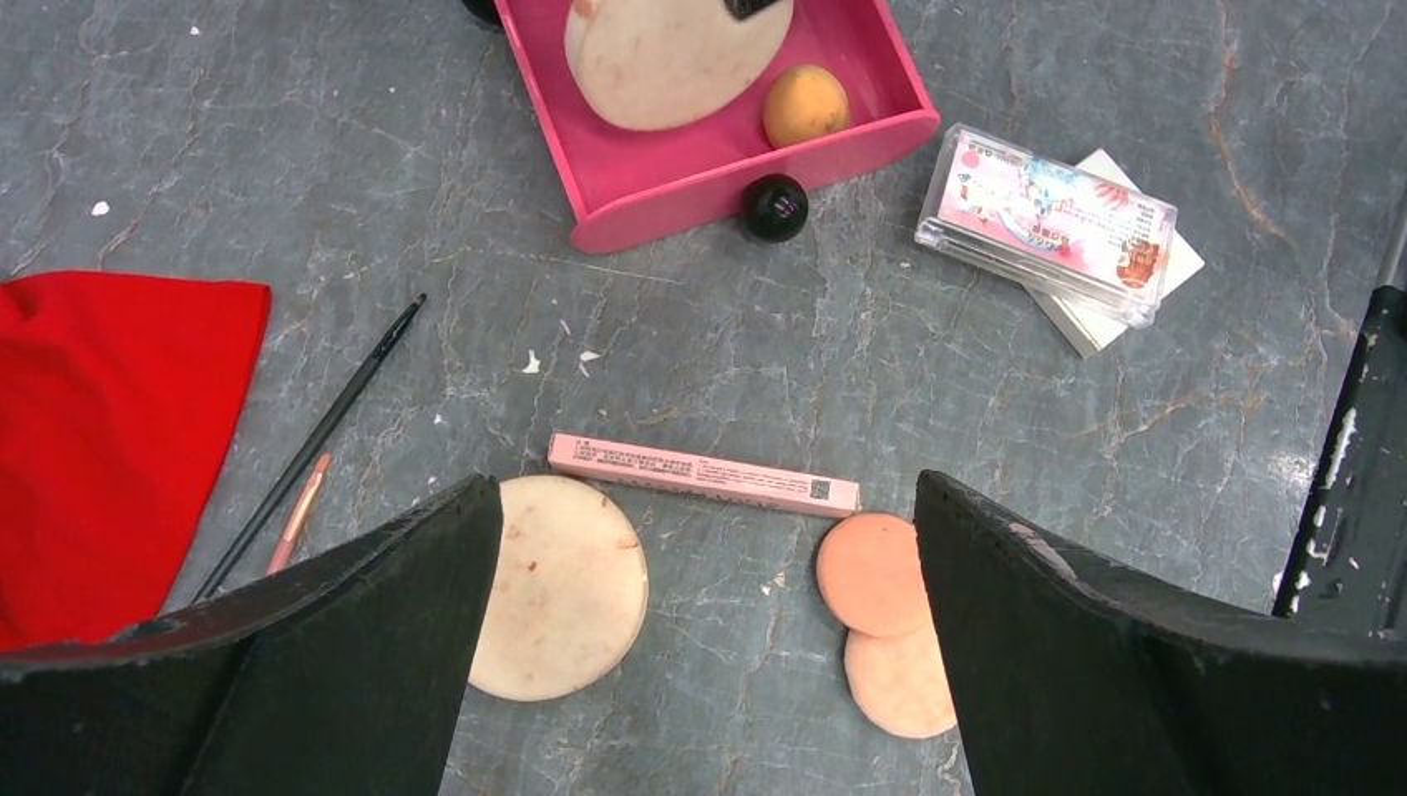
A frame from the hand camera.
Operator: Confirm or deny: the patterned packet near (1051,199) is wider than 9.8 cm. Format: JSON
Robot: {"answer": false}
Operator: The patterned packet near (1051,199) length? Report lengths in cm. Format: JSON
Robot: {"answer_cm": 11.7}
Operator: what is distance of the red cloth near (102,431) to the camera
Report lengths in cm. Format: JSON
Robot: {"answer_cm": 28.5}
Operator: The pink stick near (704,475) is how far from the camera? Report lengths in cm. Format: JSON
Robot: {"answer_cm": 29.4}
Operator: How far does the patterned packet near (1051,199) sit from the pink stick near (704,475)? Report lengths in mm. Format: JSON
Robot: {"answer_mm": 207}
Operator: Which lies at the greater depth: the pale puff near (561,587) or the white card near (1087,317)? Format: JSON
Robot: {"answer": "white card"}
